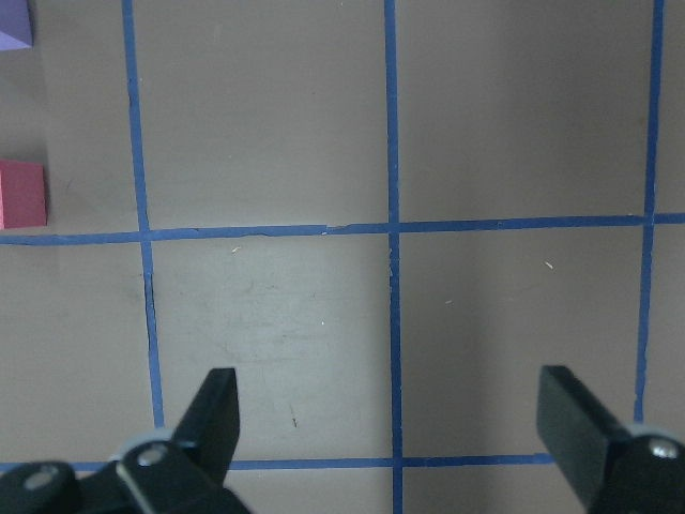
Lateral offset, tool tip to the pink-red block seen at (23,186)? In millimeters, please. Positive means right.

-317

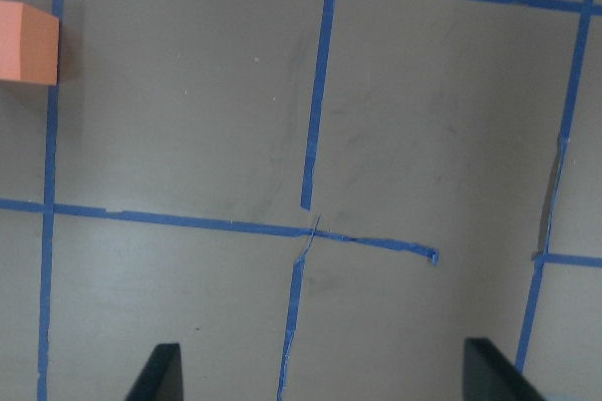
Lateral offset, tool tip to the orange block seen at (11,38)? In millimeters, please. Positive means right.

-228

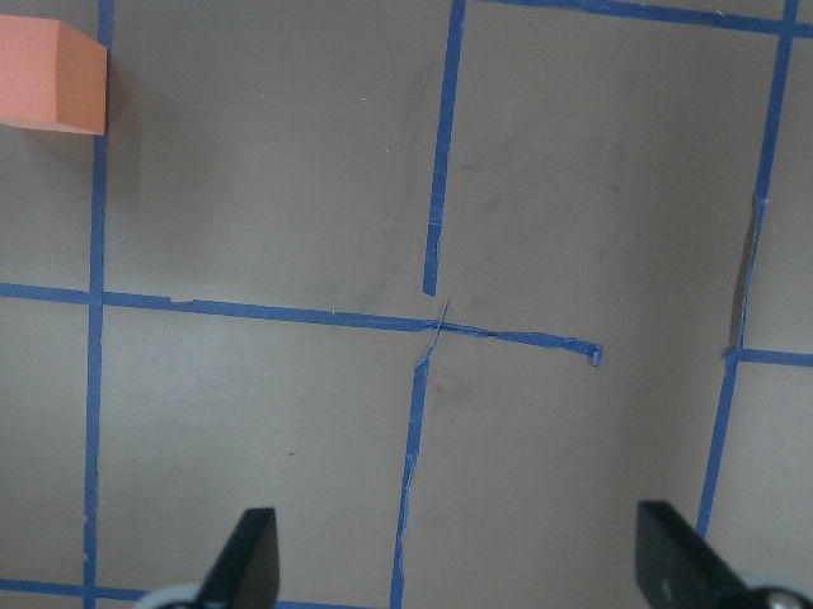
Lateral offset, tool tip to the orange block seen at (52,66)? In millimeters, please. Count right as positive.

-230

